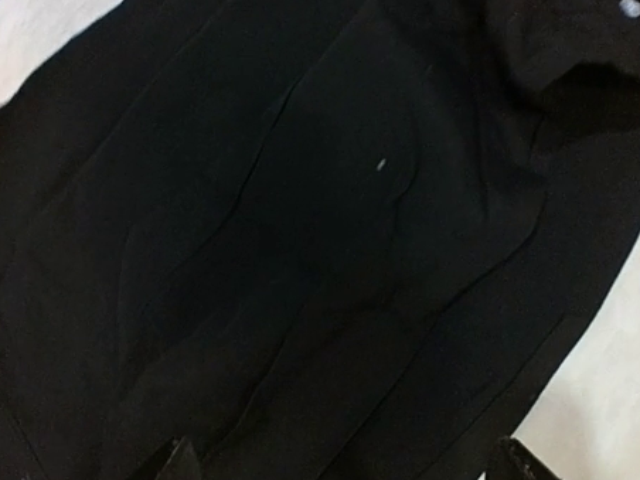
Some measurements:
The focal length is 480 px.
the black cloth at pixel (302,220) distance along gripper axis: 0.13 m.
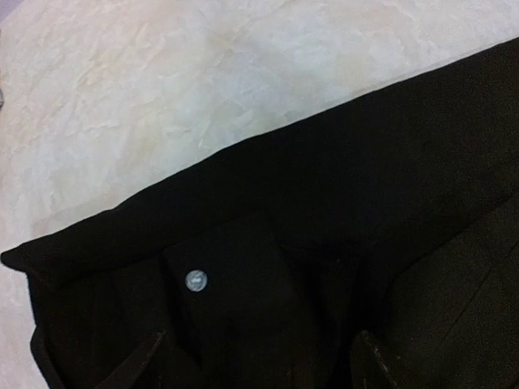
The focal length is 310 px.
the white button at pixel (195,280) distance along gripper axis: 0.07 m.
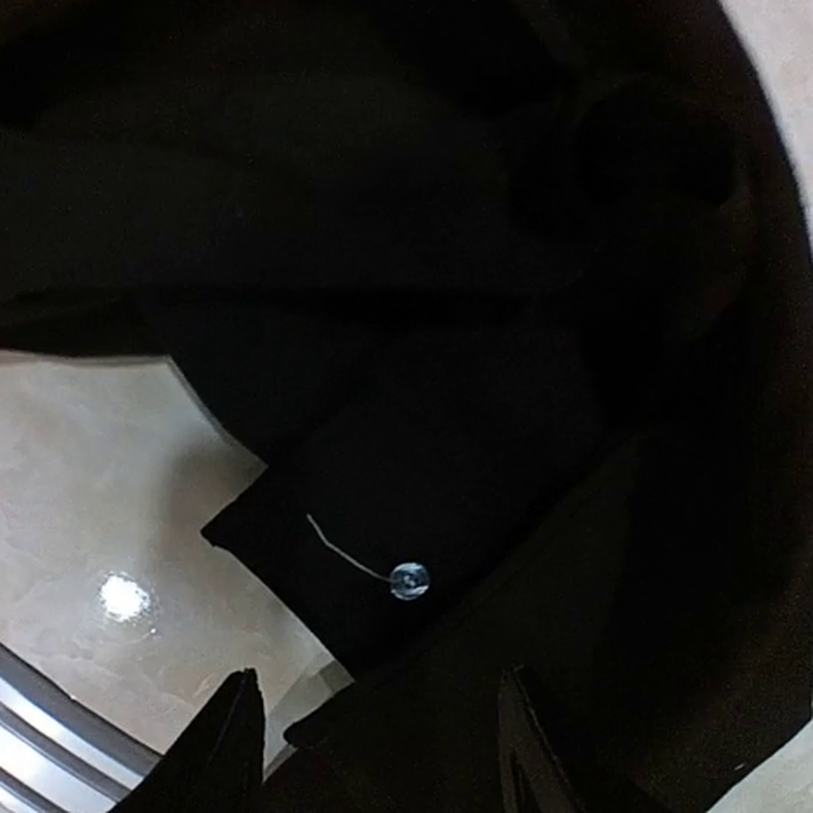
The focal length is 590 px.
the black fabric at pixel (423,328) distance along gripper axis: 0.09 m.
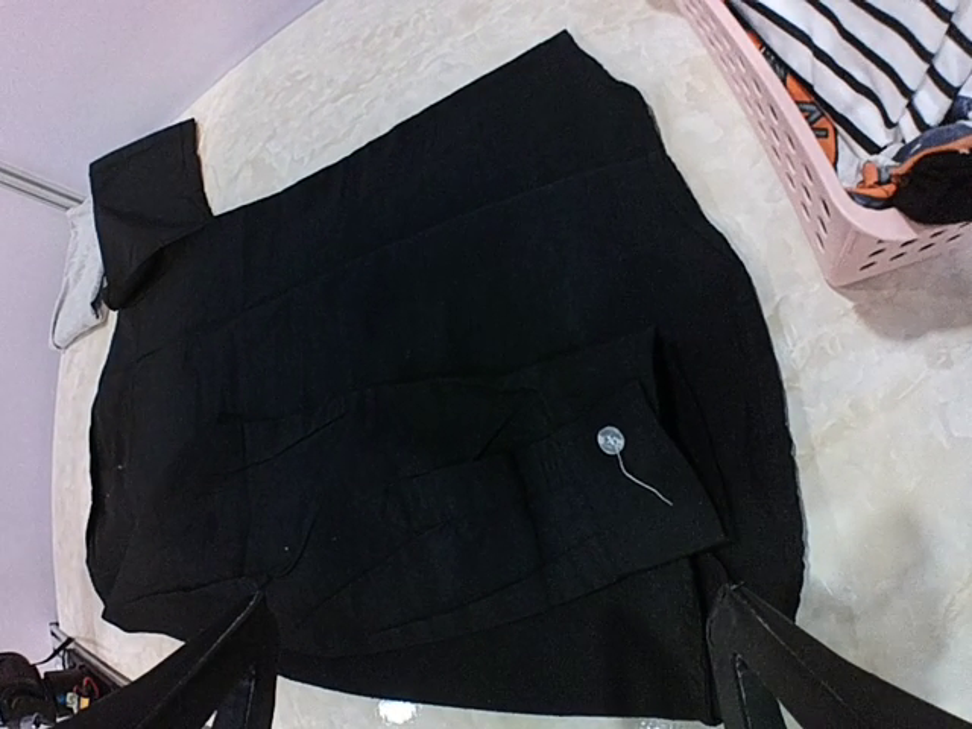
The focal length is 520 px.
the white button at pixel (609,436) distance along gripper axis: 0.11 m.
